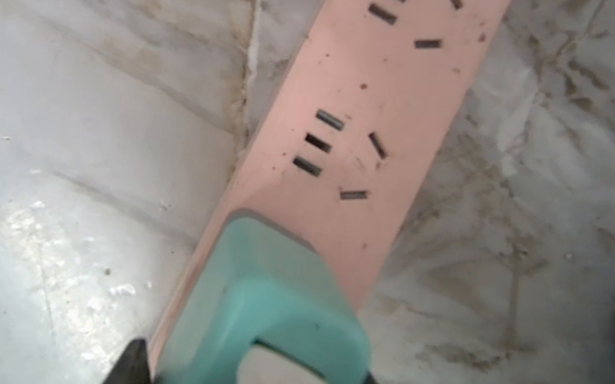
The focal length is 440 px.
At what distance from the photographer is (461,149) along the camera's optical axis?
15.7 cm

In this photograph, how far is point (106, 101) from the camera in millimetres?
128

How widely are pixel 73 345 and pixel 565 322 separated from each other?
0.164 metres

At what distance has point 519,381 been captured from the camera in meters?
0.176

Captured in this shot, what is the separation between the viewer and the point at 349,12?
4.44 inches

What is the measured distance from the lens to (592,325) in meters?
0.180

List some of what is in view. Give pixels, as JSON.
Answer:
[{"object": "teal charger", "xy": [231, 300]}]

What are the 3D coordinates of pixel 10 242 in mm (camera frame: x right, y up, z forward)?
(-92, -15, 129)

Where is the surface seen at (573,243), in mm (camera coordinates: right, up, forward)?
(88, -14, 173)

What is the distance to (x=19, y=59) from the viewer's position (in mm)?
120

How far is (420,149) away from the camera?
0.123 m

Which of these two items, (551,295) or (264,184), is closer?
(264,184)

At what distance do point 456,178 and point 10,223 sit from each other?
0.471 feet

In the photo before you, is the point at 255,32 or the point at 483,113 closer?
the point at 255,32

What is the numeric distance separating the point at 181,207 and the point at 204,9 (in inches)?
2.32

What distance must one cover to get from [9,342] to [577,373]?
18.9cm

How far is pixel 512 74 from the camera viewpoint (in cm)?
15.7

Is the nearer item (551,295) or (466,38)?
(466,38)
